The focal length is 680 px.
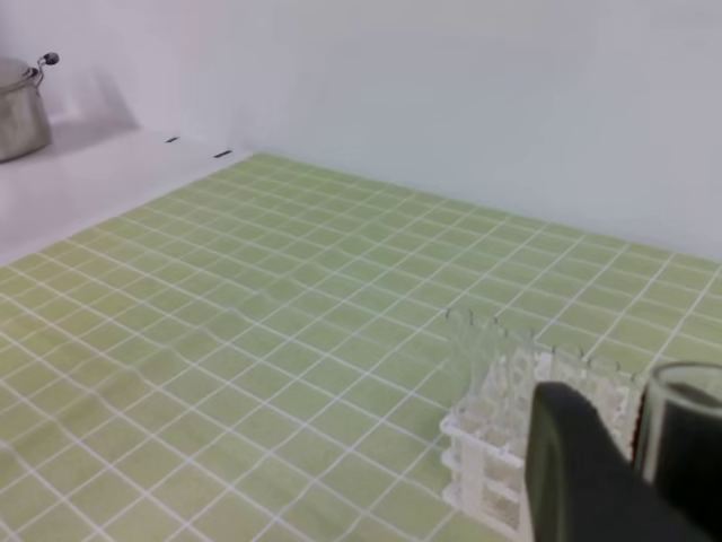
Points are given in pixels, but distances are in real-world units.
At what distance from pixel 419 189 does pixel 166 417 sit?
493 mm

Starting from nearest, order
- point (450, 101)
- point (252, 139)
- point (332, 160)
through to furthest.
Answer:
point (450, 101) → point (332, 160) → point (252, 139)

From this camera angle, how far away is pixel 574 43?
0.701 meters

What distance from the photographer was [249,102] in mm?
1058

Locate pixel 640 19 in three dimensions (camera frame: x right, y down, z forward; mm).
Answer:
(274, -255, 652)

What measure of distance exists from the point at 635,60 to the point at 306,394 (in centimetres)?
45.3

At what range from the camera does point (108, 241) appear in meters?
0.867

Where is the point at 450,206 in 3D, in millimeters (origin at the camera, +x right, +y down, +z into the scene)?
(128, -106, 865)

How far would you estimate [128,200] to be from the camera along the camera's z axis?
0.979 meters

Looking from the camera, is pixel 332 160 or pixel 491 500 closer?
pixel 491 500

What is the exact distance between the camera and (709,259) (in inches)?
27.79

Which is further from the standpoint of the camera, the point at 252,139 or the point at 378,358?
the point at 252,139

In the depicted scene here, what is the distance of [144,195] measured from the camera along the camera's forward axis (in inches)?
39.03

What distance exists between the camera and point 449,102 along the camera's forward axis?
0.828 metres

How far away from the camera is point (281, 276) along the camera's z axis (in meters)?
0.748

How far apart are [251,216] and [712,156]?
1.742 ft

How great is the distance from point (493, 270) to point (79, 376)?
41.8 centimetres

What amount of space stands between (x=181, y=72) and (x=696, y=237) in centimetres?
82.0

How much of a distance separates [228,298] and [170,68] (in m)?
0.596

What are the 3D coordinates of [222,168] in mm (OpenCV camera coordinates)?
(-194, -187, 1056)

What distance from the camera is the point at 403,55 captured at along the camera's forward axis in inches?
33.06

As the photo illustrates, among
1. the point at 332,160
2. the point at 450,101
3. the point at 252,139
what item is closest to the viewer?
the point at 450,101

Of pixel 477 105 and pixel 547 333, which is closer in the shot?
pixel 547 333
